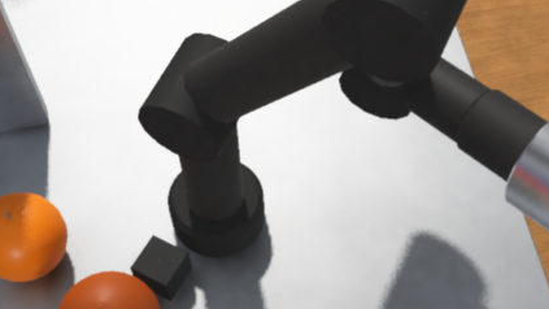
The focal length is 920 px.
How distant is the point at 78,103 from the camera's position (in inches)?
29.05

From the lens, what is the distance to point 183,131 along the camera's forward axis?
0.529 meters

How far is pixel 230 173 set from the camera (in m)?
0.598

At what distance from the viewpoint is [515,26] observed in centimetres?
186.5

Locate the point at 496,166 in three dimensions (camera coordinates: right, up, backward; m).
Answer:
(0.132, -0.007, -0.538)

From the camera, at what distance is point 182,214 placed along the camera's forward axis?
64.9 cm

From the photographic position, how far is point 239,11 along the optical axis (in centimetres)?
78.2

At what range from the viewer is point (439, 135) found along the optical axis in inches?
28.31

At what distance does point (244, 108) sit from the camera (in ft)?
1.628

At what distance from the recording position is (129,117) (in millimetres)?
731
